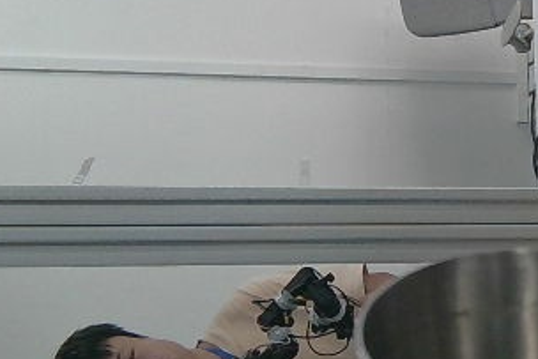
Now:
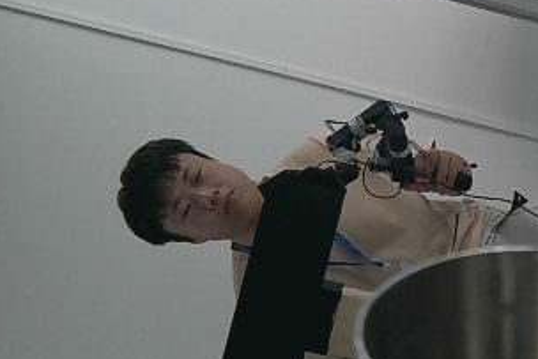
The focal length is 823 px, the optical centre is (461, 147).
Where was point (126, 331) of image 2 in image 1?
out of view
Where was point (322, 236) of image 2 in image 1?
out of view
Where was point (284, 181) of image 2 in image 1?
out of view
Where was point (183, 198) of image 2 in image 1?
out of view
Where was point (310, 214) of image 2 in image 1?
out of view
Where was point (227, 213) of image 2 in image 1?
out of view
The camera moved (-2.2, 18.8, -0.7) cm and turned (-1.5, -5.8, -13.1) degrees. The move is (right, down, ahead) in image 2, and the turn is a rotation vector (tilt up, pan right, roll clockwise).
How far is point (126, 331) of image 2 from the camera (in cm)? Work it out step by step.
In image 1: out of view, so can't triangulate
Estimated depth ≈ 248.9 cm
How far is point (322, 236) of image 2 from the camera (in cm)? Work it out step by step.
In image 1: out of view, so can't triangulate
Estimated depth ≈ 127.2 cm
